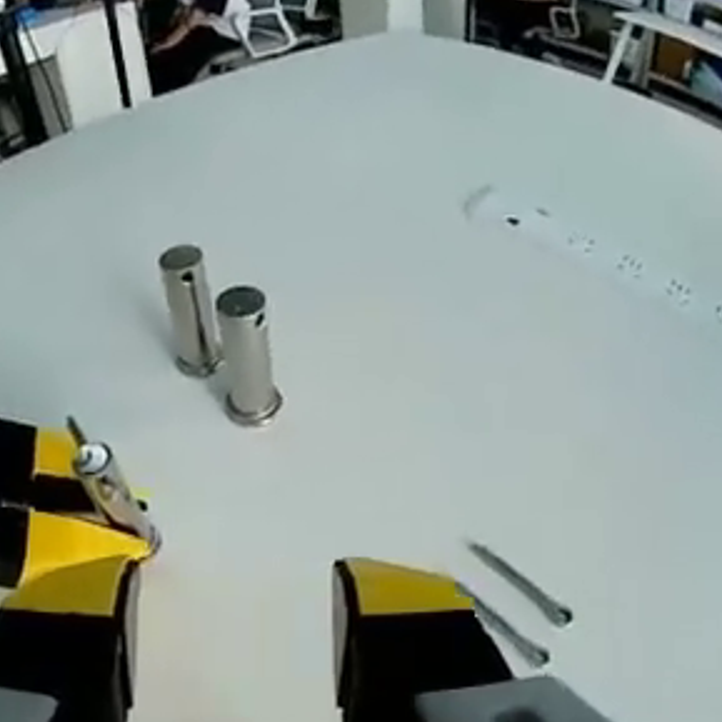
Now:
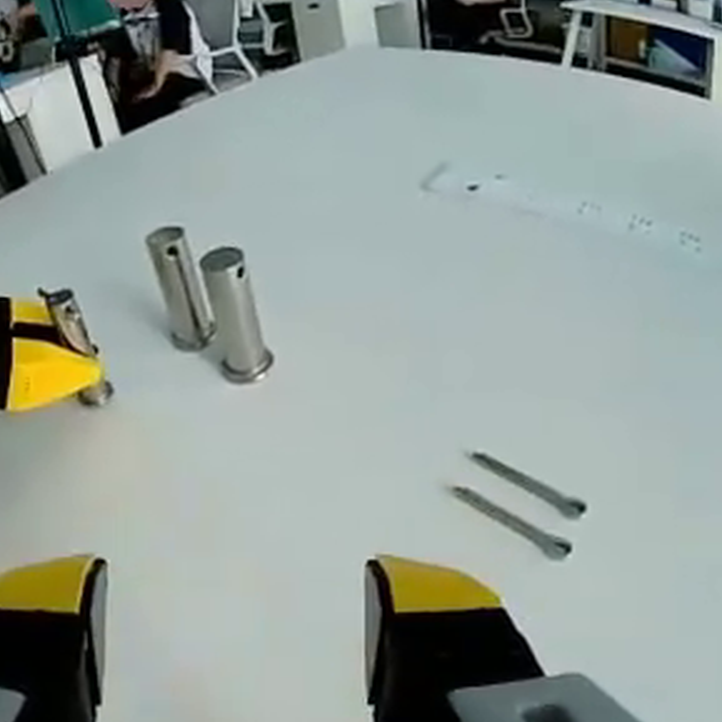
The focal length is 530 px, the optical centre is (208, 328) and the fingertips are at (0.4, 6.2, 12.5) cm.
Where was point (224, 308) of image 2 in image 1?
[236, 348]
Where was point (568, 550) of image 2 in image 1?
[547, 659]
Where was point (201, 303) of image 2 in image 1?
[211, 329]
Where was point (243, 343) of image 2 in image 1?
[252, 385]
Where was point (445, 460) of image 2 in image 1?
[443, 544]
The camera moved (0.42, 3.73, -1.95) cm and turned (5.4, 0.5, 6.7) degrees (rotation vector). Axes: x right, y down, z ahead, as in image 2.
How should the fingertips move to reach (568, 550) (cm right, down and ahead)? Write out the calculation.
Same point in image 1: (547, 659)
Lens distortion: too large to triangulate
Depth by eye ~ 14.4 cm
Right of the camera ~ 12.8 cm
Down from the camera ~ 7.9 cm
Offset = (right, down, depth) - fingertips = (12.8, 7.9, 14.4) - (0.4, 6.2, 12.5) = (12.4, 1.7, 1.9) cm
Between the fingers? no
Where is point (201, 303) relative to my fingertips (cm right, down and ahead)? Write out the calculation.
Same point in image 1: (211, 329)
Lens distortion: small
Without the rotation = (211, 329) rotated by (-5.4, -0.5, -6.7) degrees = (209, 379)
Shift in y = 379 - 303 = 76 px
Pixels from centre = 379 - 328 = 51 px
Depth = (focal length * move down - pixels from centre * move ahead) / shift = (530 * 3.73 - 51 * (-1.95)) / 76 = (1976.9 - (-99.45)) / 76 = 2076.35 / 76 = 27.3 cm
Right of the camera = (x - centre x) * depth / focal length = (201 - 208) * 27.3 / 530 = -0.4 cm
Down from the camera = (y - centre y) * depth / focal length = (303 - 328) * 27.3 / 530 = -1.3 cm
Offset = (right, down, depth) - fingertips = (-0.4, -1.3, 27.3) - (0.4, 6.2, 12.5) = (-0.8, -7.5, 14.8) cm
Between the fingers? no
